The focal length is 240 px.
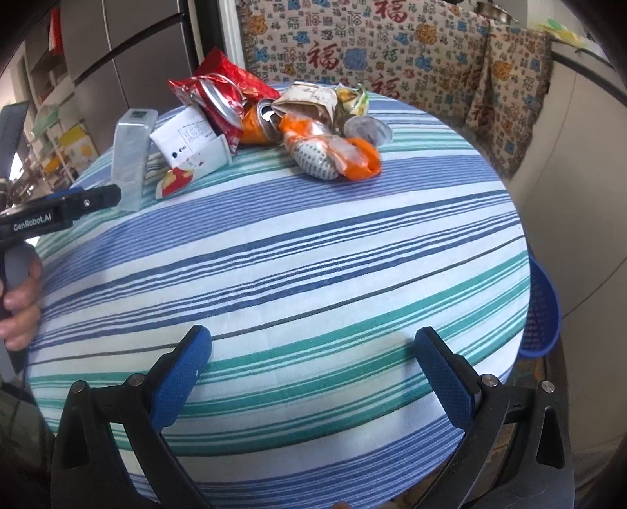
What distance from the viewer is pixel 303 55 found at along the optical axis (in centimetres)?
65.6

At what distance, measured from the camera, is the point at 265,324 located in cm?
12.2

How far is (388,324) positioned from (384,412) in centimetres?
4.6

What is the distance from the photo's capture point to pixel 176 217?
0.176 m

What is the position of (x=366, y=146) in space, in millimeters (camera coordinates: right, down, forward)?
(44, -87, 171)

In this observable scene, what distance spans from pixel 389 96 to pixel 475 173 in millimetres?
795

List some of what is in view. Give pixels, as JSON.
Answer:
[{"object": "blue mesh basket", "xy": [541, 313]}]

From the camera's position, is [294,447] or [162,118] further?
[162,118]

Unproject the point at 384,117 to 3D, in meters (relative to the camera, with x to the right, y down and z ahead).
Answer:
(0.105, -0.202, 0.293)

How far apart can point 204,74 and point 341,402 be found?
28.7cm

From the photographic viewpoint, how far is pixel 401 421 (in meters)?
0.088

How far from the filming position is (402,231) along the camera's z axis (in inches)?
6.20

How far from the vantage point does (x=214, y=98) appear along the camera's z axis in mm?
147

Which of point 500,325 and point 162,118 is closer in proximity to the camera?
point 500,325

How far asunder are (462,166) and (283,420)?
0.282 meters

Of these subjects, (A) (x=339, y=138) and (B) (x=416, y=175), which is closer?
(A) (x=339, y=138)

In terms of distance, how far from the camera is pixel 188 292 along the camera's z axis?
5.27 inches

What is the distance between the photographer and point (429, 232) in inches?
6.17
